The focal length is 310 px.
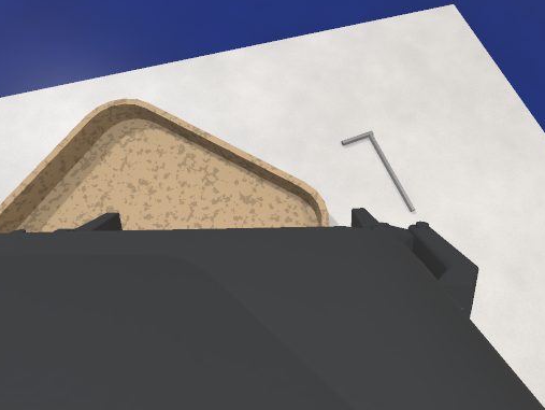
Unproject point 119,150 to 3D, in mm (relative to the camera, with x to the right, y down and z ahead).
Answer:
(-85, -31, 181)

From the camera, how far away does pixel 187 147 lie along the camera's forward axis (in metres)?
0.181

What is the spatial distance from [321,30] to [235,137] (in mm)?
107

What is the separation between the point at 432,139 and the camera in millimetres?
184

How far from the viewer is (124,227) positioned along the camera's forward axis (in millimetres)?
166

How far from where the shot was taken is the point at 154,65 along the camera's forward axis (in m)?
0.207

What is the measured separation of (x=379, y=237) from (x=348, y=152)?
132 mm

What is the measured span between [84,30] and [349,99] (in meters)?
0.184

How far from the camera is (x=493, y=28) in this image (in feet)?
0.716

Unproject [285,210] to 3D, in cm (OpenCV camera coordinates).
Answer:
(0.7, 0.3, 16.7)

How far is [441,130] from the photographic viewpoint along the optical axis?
0.186 metres

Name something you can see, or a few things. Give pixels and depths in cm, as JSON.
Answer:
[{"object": "hex key", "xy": [385, 163], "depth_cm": 17.6}]

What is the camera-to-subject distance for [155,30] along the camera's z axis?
21.7 centimetres

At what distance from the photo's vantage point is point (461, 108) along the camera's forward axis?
0.629 ft
